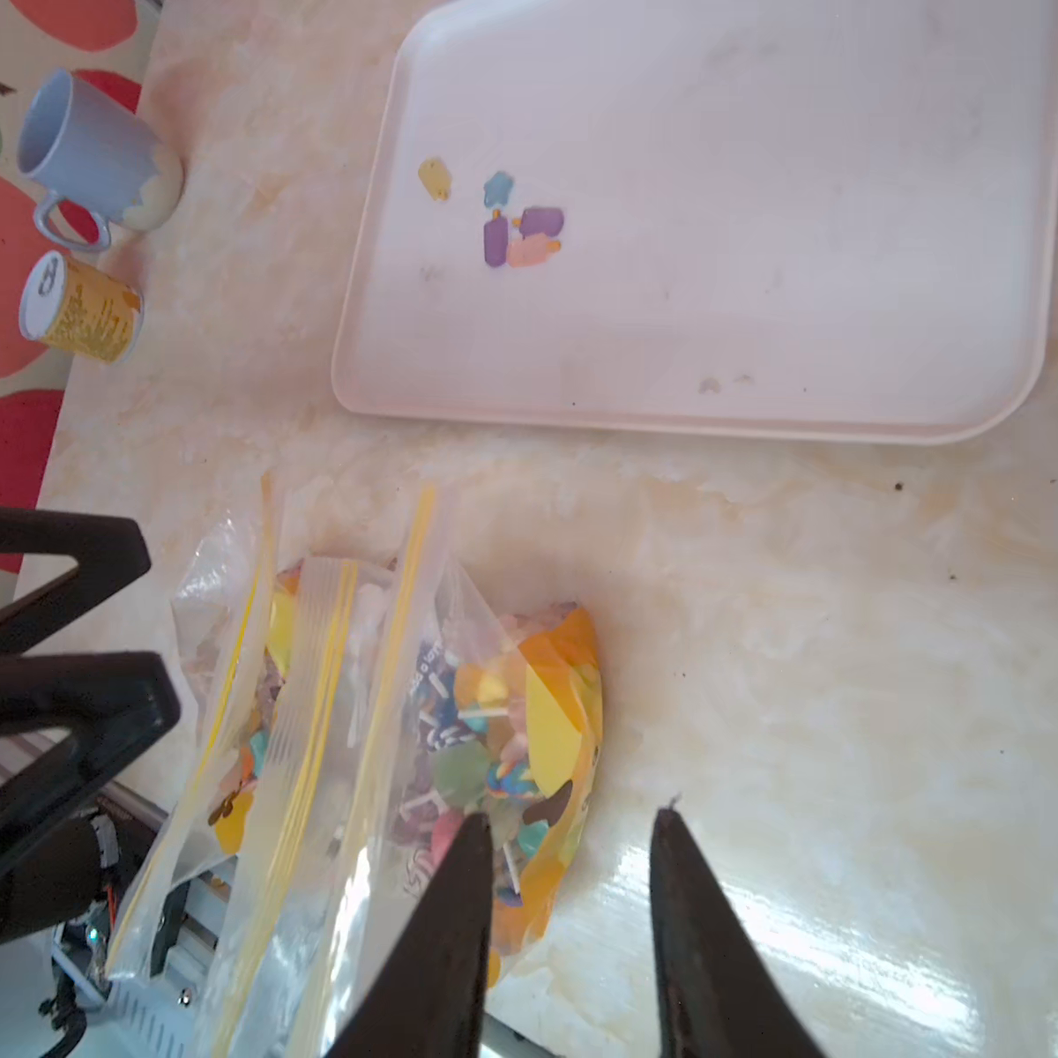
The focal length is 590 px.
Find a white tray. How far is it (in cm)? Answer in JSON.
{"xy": [798, 163], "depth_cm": 28.4}
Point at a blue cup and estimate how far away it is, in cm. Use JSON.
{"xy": [93, 152], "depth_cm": 48.8}
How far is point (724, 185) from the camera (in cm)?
30.0
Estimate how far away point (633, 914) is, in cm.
26.3
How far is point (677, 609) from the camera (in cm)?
27.7
